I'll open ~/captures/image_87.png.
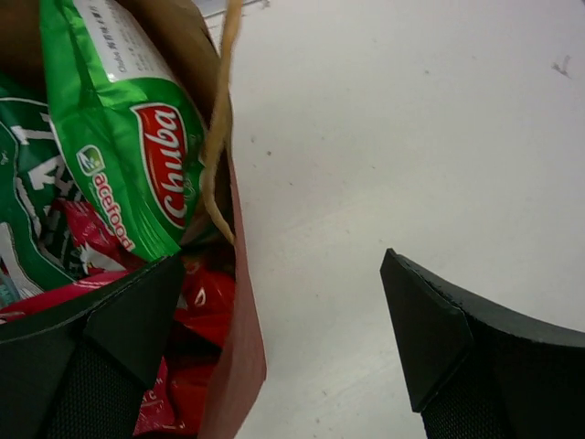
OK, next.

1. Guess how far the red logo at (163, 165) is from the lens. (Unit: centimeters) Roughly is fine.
18
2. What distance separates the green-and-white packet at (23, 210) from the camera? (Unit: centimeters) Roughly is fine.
21
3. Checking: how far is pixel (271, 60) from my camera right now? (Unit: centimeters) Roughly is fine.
46
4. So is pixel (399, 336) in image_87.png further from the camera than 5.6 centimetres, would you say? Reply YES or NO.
YES
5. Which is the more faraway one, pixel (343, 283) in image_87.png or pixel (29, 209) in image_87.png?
pixel (343, 283) in image_87.png
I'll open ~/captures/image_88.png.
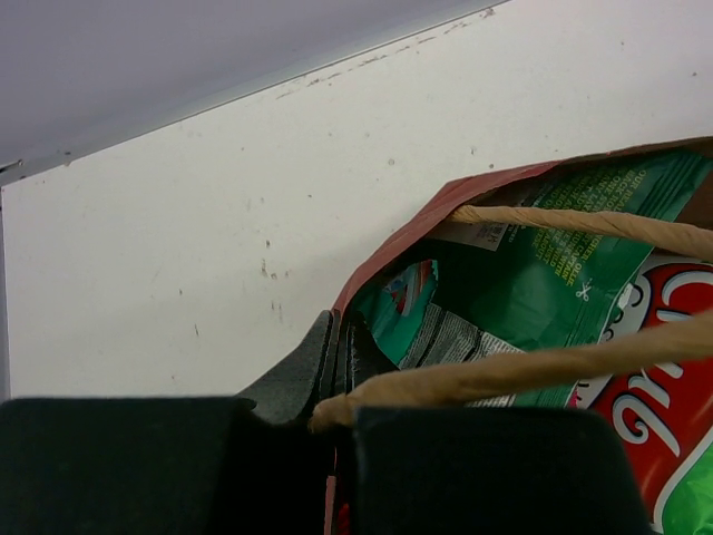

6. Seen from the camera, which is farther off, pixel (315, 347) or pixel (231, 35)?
pixel (231, 35)
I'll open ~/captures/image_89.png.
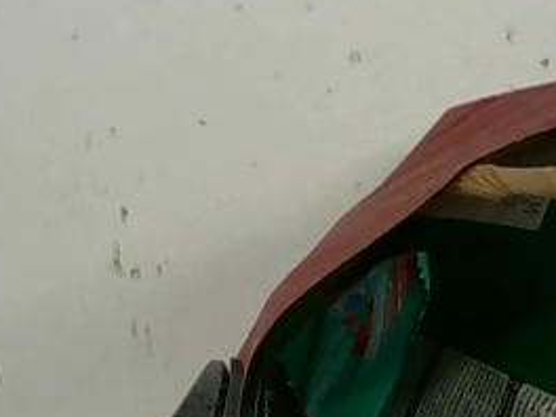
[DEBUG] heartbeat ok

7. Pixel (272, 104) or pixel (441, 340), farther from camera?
pixel (272, 104)
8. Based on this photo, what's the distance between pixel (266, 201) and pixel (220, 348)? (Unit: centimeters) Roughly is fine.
9
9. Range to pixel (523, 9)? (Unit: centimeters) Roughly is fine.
48
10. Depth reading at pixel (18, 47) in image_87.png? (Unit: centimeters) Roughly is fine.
21
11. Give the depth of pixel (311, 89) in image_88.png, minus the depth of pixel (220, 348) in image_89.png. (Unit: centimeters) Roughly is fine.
9
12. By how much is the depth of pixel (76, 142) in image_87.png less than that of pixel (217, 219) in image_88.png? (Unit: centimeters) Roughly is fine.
30
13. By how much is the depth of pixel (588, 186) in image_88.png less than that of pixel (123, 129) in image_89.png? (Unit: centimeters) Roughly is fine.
30
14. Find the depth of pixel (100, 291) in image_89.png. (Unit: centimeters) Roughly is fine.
46
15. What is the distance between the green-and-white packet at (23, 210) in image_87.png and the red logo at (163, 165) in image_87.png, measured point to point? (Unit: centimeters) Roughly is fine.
10
